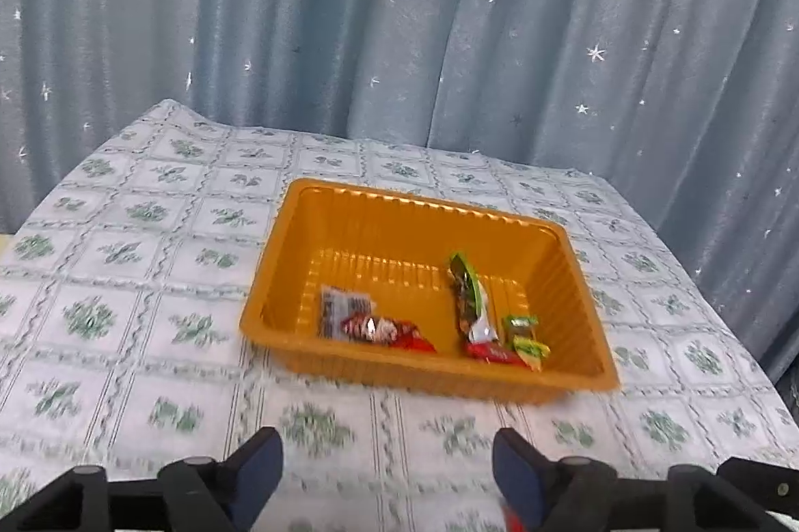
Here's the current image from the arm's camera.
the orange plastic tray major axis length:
28 cm
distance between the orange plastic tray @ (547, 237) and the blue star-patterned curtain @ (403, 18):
41 cm
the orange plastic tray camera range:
49 cm
